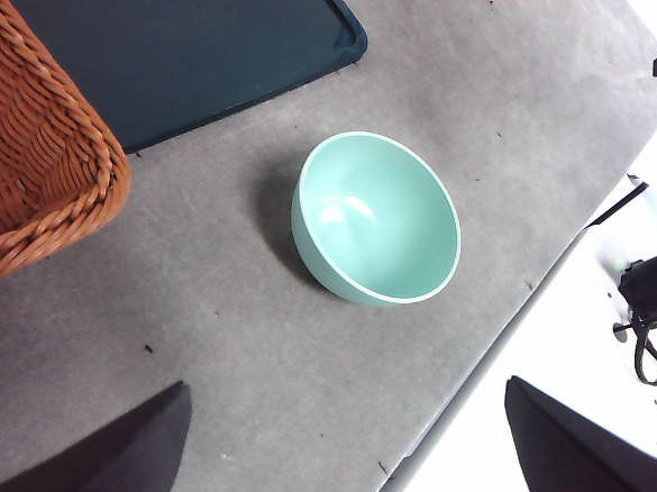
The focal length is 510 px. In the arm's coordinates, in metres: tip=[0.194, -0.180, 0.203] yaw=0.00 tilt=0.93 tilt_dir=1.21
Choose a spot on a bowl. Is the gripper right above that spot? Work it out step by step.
Bowl: pixel (374, 216)
Going straight down, the gripper lands at: (204, 476)
Offset right in the picture ≈ 0.100 m
Offset up in the picture ≈ 0.186 m
Picture right, in the arm's axes = (cos(yaw), sin(yaw)) = (cos(0.00), sin(0.00)) = (1.000, 0.000)
Picture up, in the arm's axes = (-sin(yaw), cos(yaw)) = (0.000, 1.000)
Move = offset right × picture right + offset up × picture up = 0.100 × (1.000, 0.000) + 0.186 × (0.000, 1.000) = (0.100, 0.186) m
New position = tip + move = (0.194, -0.180) + (0.100, 0.186) = (0.294, 0.006) m
Length of the move = √(0.100² + 0.186²) = 0.211 m
Lined up (within 0.02 m)? 0.211 ≥ 0.02, so no
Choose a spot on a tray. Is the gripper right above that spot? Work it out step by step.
Tray: pixel (184, 56)
Going straight down, the gripper lands at: (204, 476)
Offset right in the picture ≈ -0.053 m
Offset up in the picture ≈ 0.268 m
Picture right, in the arm's axes = (cos(yaw), sin(yaw)) = (cos(0.00), sin(0.00)) = (1.000, 0.000)
Picture up, in the arm's axes = (-sin(yaw), cos(yaw)) = (0.000, 1.000)
Move = offset right × picture right + offset up × picture up = -0.053 × (1.000, 0.000) + 0.268 × (0.000, 1.000) = (-0.053, 0.268) m
New position = tip + move = (0.194, -0.180) + (-0.053, 0.268) = (0.141, 0.088) m
Length of the move = √((-0.053)² + 0.268²) = 0.273 m
Lined up (within 0.02 m)? 0.273 ≥ 0.02, so no
